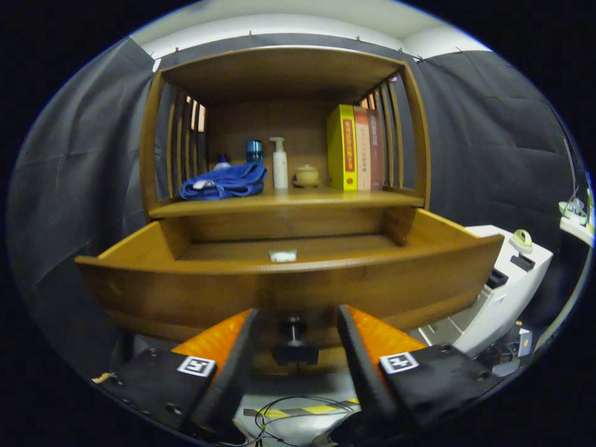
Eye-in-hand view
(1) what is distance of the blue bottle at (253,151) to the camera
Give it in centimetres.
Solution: 58.8 centimetres.
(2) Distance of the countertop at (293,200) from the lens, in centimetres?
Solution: 36.9 centimetres.
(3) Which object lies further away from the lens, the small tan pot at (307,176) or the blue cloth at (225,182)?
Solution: The small tan pot.
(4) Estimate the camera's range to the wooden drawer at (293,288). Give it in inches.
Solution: 5.5 inches.
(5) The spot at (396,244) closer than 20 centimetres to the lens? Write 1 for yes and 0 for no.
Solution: 0
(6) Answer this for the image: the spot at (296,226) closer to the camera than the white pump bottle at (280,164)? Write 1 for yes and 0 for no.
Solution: 1
